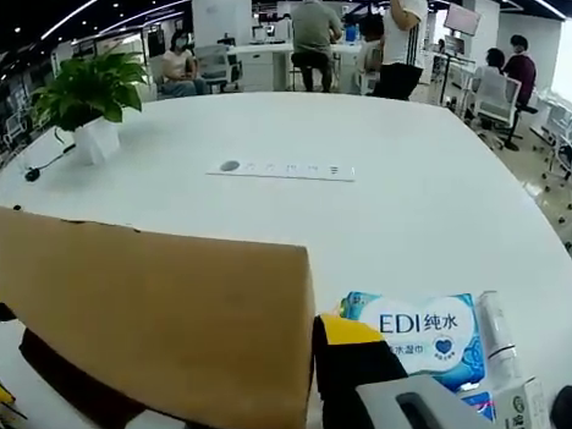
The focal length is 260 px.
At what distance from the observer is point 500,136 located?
228.2 cm

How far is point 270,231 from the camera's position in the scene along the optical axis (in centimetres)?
36.7

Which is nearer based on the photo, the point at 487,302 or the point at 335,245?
the point at 487,302

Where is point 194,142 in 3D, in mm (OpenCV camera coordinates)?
(-233, -180, 610)

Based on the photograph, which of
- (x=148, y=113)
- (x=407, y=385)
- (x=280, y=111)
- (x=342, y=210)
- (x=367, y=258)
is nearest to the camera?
(x=407, y=385)

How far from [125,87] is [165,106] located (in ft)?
1.293

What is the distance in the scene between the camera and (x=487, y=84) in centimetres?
176.6

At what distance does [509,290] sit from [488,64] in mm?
2912

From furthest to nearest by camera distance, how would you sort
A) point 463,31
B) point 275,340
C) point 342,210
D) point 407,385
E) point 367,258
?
point 463,31 > point 342,210 > point 367,258 > point 275,340 > point 407,385

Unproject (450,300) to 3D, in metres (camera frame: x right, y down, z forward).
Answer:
(0.149, 0.081, 0.193)

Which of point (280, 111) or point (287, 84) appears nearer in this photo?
point (280, 111)

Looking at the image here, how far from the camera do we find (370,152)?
21.07 inches

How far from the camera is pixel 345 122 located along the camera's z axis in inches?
26.26

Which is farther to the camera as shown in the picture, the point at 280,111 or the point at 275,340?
the point at 280,111

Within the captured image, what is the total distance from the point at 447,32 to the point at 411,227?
3284 millimetres

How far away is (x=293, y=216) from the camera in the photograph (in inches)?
15.29

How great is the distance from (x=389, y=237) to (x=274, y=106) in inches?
24.01

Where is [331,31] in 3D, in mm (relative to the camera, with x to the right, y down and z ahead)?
(431, -1800, 2041)

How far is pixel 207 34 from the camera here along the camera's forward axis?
4.155 meters

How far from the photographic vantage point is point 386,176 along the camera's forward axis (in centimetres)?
46.1

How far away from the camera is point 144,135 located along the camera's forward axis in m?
0.689

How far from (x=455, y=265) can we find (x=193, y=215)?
0.400m

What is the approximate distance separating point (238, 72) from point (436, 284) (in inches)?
127.59
